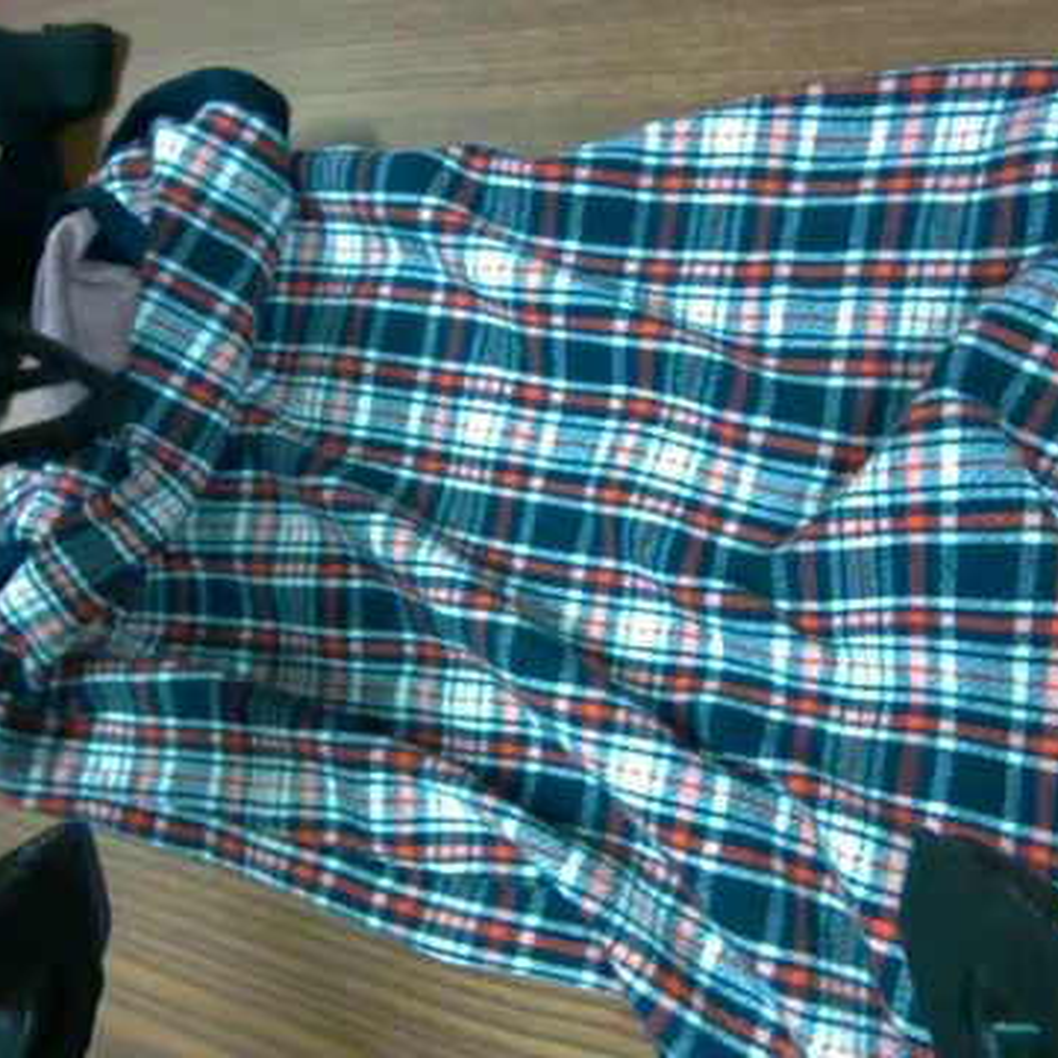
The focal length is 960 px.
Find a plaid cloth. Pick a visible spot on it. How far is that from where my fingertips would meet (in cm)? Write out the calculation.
Where the fingertips would meet: pixel (523, 876), depth ≈ 9.5 cm
Plaid cloth: pixel (636, 556), depth ≈ 38.5 cm
Ahead = object depth - fingertip depth = 38.5 - 9.5 = 29.0 cm
Right of the fingertips ≈ 4.5 cm
Down from the fingertips ≈ -2.3 cm
Distance = √(ahead² + right² + down²) = √(29.0² + 4.5² + (-2.3)²) = 29.4 cm
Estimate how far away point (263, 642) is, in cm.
44.1
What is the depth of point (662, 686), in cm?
38.0
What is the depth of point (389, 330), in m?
0.426
